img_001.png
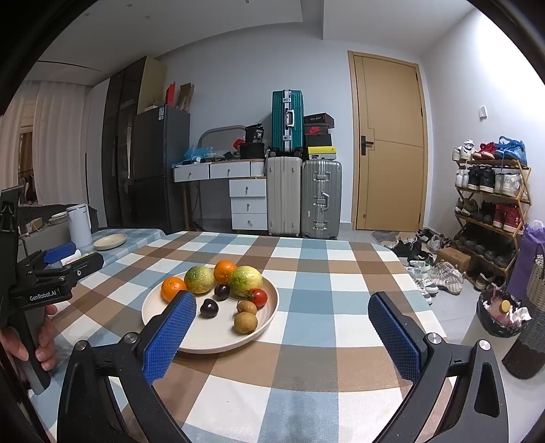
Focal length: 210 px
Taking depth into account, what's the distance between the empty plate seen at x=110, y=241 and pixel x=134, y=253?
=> Roughly 0.58 m in a straight line.
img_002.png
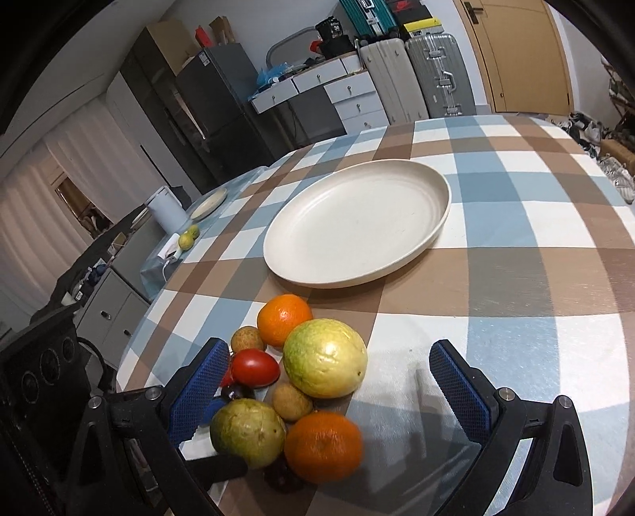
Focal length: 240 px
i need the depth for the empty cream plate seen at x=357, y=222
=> Depth: 0.28 m.
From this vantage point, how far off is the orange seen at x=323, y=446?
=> 0.11 m, roughly.
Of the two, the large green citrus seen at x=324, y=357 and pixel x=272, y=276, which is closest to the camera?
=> That's the large green citrus seen at x=324, y=357.
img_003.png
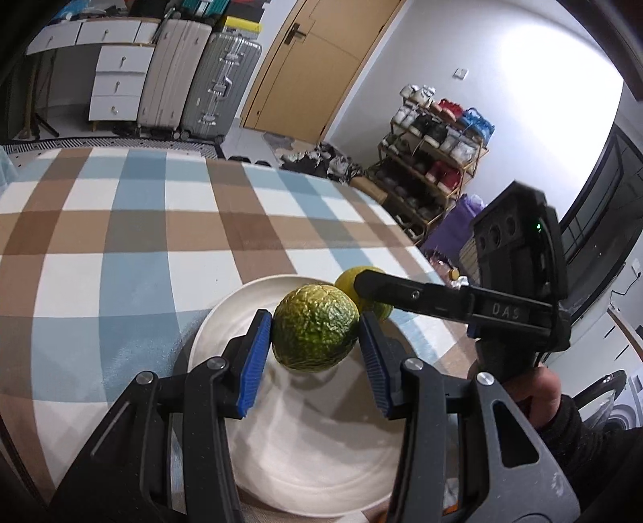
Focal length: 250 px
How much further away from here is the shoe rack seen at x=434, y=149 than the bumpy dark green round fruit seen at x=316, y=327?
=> That's about 1.67 m.
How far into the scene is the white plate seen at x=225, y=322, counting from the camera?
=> About 0.20 m from the camera.
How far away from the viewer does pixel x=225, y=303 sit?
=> 0.21 m or so.
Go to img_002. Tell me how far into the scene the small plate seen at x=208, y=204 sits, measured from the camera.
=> That's 1.03 m.
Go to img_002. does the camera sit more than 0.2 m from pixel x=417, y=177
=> Yes.
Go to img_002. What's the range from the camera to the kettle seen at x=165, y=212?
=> 1.08 m.
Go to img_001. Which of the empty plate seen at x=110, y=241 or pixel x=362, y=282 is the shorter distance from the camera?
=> Pixel x=362, y=282 is in front.
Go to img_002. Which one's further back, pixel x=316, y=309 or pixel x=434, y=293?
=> Pixel x=316, y=309 is further.
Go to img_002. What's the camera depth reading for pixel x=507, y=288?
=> About 0.15 m.
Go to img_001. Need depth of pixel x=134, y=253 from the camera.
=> Estimated at 0.52 m.
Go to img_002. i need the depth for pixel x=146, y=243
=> Roughly 1.18 m.
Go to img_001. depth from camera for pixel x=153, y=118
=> Roughly 2.09 m from the viewpoint.
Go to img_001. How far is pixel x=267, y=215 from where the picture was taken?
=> It's about 2.28 m away.
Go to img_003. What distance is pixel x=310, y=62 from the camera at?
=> Roughly 2.29 m from the viewpoint.
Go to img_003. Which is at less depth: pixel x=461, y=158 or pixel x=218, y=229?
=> Looks like pixel x=218, y=229.
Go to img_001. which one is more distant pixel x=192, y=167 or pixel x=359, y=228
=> Pixel x=359, y=228 is further away.
